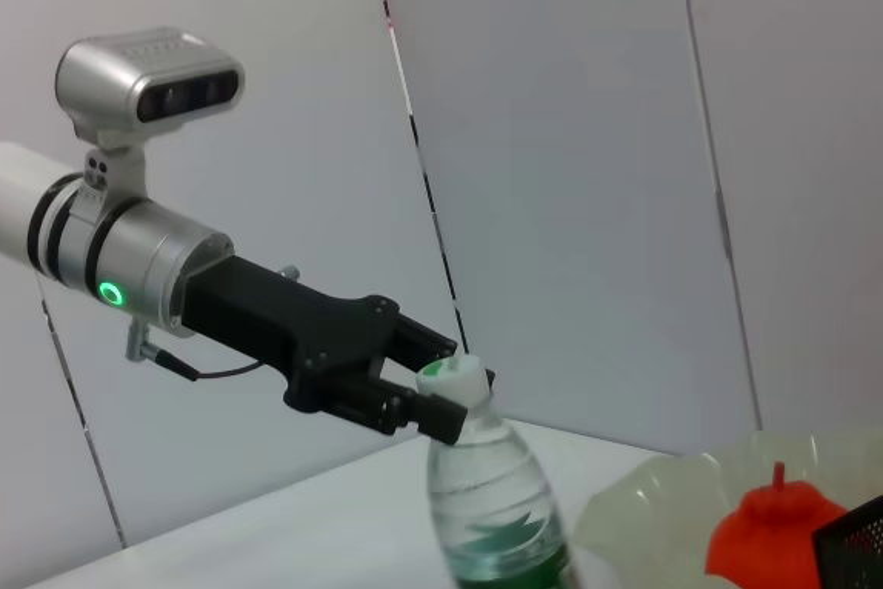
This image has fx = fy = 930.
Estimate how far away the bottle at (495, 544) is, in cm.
45.3
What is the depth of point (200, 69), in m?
0.415
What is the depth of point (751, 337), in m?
0.651
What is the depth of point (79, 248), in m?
0.436
